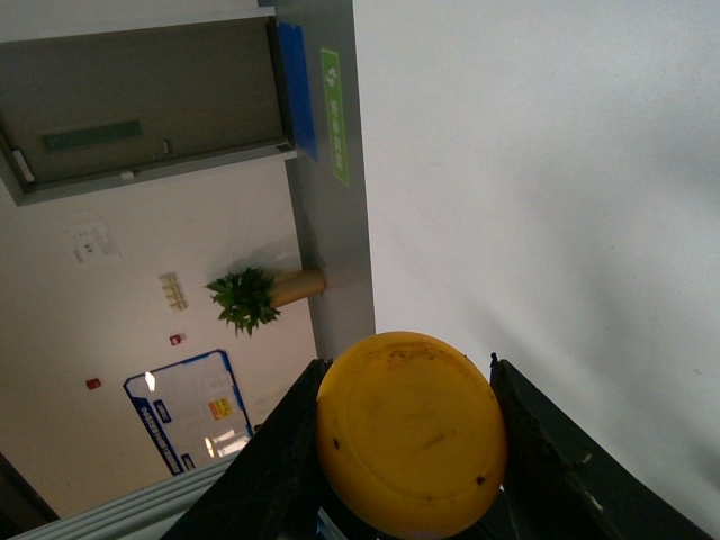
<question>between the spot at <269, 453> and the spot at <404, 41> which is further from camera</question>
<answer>The spot at <404, 41></answer>
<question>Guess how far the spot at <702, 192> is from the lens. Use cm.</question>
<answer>15.2 cm</answer>
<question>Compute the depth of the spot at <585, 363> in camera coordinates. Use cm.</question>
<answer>22.8 cm</answer>
